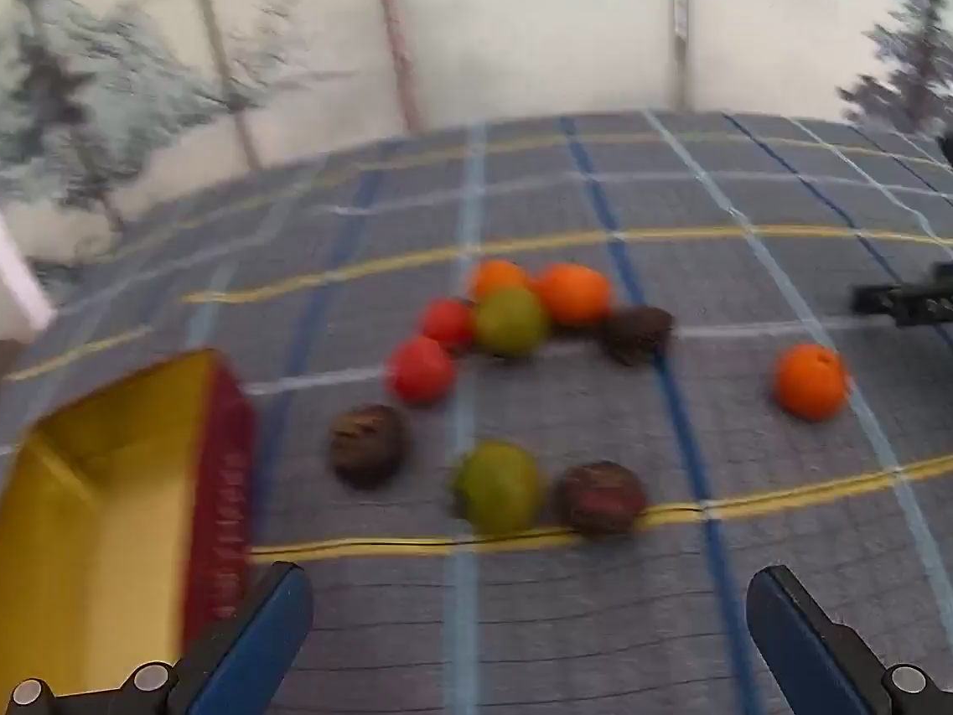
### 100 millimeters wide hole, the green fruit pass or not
yes

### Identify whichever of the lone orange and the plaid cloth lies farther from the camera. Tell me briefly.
Probably the lone orange.

